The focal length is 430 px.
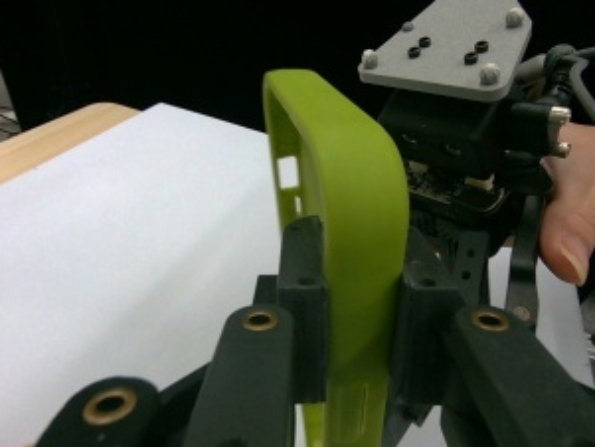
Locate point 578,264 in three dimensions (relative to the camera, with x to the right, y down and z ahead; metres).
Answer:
(0.103, 0.015, 0.153)

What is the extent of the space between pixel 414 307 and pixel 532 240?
0.316 ft

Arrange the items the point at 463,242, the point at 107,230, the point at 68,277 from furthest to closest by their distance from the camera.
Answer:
1. the point at 107,230
2. the point at 68,277
3. the point at 463,242

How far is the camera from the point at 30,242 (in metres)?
0.33

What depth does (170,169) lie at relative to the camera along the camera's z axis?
17.34 inches

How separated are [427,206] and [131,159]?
355 mm

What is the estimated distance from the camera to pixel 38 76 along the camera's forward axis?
4.028ft

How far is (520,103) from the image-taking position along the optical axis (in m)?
0.15

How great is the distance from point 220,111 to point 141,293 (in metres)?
0.99

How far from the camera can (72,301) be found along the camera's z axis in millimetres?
295

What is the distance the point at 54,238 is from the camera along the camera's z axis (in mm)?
341

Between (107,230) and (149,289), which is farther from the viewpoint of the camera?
(107,230)

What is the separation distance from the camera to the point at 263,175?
1.484 ft

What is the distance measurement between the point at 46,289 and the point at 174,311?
3.53 inches

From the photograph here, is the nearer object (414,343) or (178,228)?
(414,343)

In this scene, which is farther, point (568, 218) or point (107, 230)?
point (107, 230)

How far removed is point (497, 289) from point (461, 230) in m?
0.21

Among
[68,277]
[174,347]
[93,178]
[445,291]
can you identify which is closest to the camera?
[445,291]

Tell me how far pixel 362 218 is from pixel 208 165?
1.304 ft

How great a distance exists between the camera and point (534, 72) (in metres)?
0.15

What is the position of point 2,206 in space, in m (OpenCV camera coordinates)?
(-0.245, -0.014, 0.363)

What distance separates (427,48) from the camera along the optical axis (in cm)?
16.4

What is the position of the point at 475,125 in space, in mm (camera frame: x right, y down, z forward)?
(62, -34, 148)
